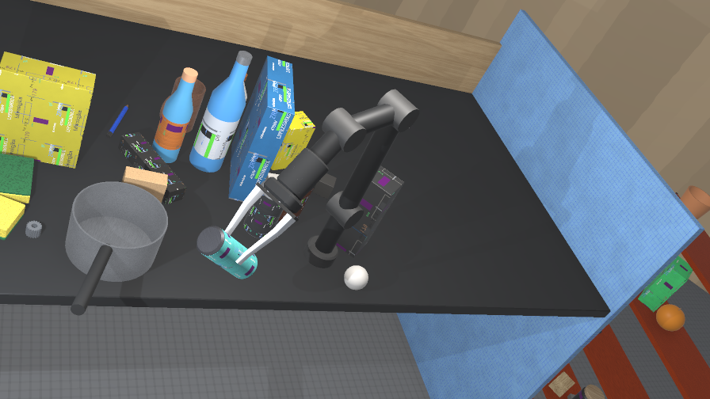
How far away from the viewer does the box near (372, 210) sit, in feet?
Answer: 5.1ft
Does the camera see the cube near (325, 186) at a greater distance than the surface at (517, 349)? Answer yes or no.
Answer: No
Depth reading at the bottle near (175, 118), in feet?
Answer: 5.0ft
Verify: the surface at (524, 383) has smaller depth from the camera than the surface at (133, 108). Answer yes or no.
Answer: No
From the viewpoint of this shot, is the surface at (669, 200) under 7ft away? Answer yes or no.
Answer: Yes
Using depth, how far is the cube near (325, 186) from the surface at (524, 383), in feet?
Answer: 3.1ft
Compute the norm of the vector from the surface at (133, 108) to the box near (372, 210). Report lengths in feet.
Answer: 2.1ft
